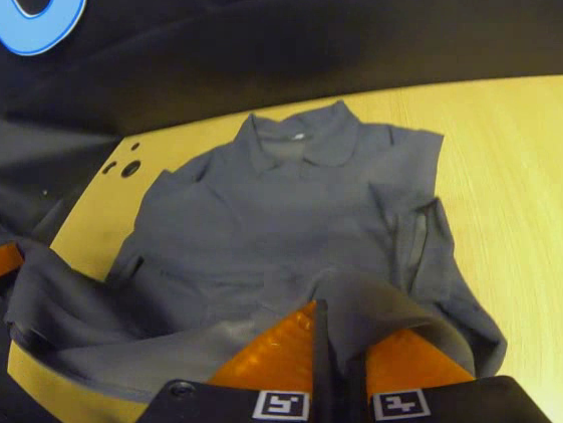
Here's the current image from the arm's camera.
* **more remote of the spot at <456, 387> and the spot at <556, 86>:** The spot at <556, 86>.
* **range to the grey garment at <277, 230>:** 374mm.
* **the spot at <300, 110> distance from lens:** 546mm.
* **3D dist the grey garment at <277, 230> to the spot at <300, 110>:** 289mm.
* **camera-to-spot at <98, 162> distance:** 814mm.
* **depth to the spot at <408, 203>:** 314mm.
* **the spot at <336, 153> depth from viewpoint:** 432mm.
